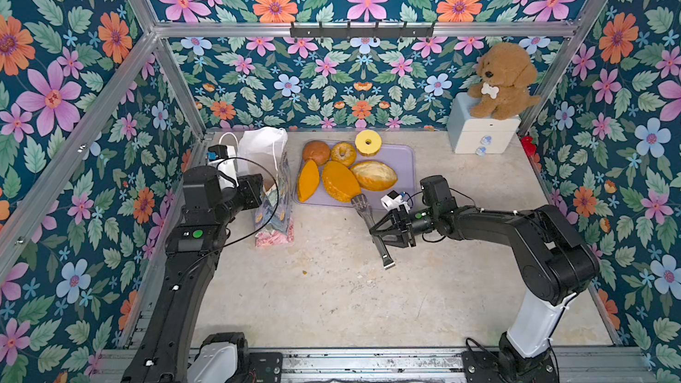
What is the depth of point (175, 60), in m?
1.046
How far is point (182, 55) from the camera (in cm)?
103.3
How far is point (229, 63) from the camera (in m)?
1.057
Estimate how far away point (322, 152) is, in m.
1.103
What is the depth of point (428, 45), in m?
1.019
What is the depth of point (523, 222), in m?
0.534
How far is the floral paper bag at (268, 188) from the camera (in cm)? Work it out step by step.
Physical size ≈ 33.5 cm
Opposite edges: (262, 128), (273, 247)
Size in pixels = √((273 - 262)² + (247 - 128)²) = 120 px
Focal length ≈ 340 px
Depth = focal length · physical size / size in pixels = 340 · 33.5 / 120 = 94.9 cm
